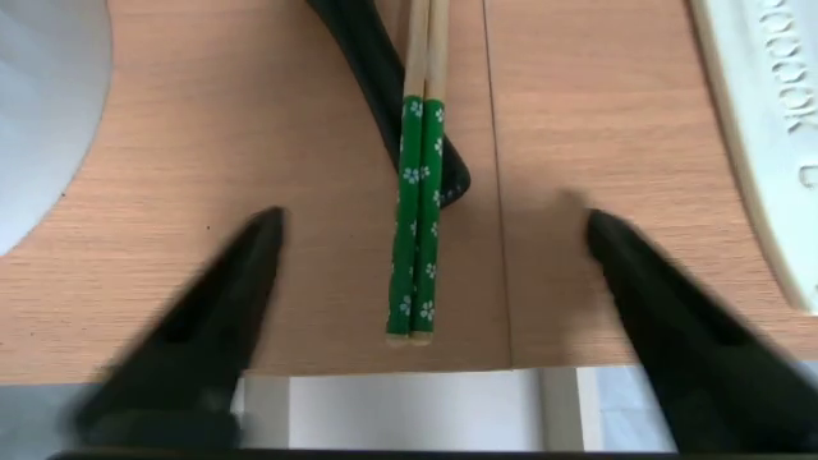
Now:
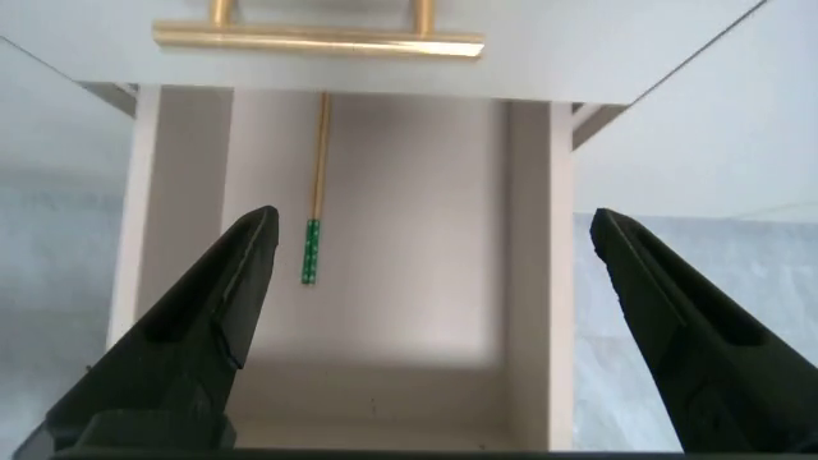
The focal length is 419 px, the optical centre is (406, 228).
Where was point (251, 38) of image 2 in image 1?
hidden
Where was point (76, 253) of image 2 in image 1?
hidden
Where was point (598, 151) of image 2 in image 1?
hidden
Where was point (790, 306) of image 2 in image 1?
out of view
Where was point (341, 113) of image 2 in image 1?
hidden
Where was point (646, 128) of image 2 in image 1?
hidden
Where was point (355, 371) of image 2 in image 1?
out of view
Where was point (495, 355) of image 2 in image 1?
out of view
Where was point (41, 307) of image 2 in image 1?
hidden
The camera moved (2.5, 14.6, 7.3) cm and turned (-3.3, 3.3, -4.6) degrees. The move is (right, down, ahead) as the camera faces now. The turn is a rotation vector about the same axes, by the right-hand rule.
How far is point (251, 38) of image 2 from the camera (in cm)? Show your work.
Match in image 1: hidden, so can't triangulate
Estimated depth ≈ 18.8 cm
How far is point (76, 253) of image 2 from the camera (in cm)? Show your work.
Match in image 1: hidden, so can't triangulate
Estimated depth ≈ 77.6 cm
